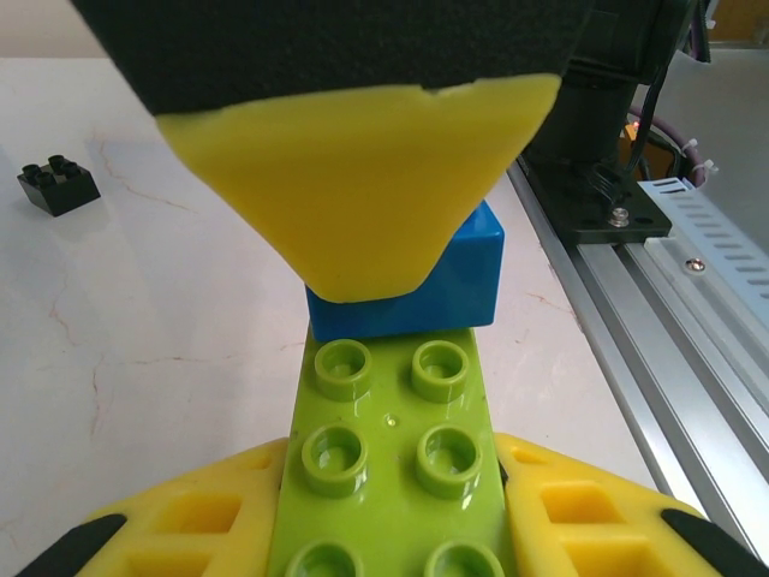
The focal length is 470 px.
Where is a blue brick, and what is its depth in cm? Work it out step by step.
Position in the image: (458, 295)
Edges: (331, 339), (501, 255)
Size in pixels = sqrt((501 - 331)^2 + (339 - 255)^2) = 190 px
Physical size: about 3.2 cm
Distance = focal length * physical size / size in pixels = 470 * 3.2 / 190 = 7.9 cm
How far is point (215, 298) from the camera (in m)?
0.244
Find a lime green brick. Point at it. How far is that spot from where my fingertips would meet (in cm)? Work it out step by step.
Where the fingertips would meet: at (393, 463), depth: about 9.4 cm
Lime green brick: at (391, 486), depth: about 6.4 cm
Ahead = object depth - fingertip depth = 6.4 - 9.4 = -3.0 cm
Right of the fingertips: about -0.1 cm
Down from the fingertips: about -0.8 cm
Distance = sqrt(ahead^2 + right^2 + down^2) = sqrt((-3.0)^2 + (-0.1)^2 + (-0.8)^2) = 3.1 cm
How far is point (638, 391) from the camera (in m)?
0.206
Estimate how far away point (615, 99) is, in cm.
29.7
